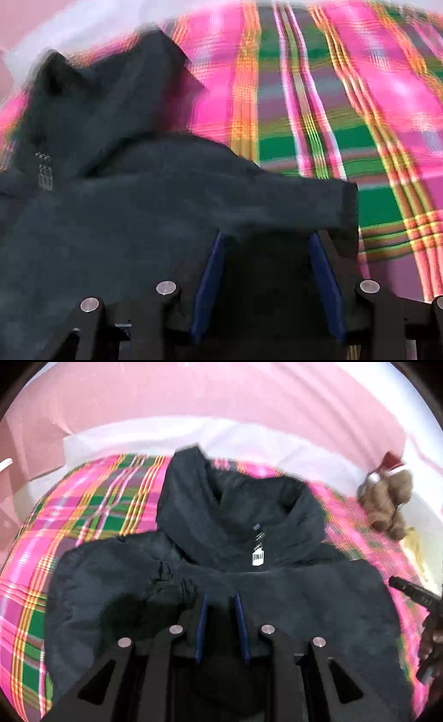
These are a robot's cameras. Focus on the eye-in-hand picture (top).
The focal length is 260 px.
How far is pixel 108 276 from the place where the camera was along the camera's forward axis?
123 mm

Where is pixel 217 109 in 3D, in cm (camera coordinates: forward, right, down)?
(29.9, -0.6, -8.1)

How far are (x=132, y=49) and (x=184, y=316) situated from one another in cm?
28.7

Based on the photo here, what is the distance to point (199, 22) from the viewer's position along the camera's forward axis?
47.6 cm

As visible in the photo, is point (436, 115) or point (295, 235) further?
point (436, 115)

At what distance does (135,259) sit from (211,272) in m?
0.052

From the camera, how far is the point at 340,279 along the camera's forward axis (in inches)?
2.96

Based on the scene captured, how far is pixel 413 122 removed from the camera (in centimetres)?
22.1

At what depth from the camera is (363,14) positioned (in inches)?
14.83

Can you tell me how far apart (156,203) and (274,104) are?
19.9cm

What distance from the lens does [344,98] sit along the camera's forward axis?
10.43 inches

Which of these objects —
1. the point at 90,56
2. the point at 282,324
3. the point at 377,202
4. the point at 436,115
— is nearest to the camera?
the point at 282,324

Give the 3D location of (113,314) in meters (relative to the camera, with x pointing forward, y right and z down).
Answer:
(0.071, -0.036, 0.042)

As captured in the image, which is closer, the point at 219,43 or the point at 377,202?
the point at 377,202

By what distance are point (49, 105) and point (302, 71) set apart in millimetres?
351

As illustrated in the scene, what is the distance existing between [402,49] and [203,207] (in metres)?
0.397

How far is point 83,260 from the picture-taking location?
131mm

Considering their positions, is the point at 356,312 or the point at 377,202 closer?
the point at 356,312

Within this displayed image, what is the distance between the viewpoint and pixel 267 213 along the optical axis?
125 millimetres

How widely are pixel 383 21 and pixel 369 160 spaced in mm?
355

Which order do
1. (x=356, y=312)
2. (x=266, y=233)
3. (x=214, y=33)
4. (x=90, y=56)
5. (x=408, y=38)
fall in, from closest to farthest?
1. (x=356, y=312)
2. (x=266, y=233)
3. (x=408, y=38)
4. (x=214, y=33)
5. (x=90, y=56)

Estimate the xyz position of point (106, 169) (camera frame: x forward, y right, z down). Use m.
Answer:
(0.221, -0.104, -0.008)

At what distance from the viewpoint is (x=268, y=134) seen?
0.849ft
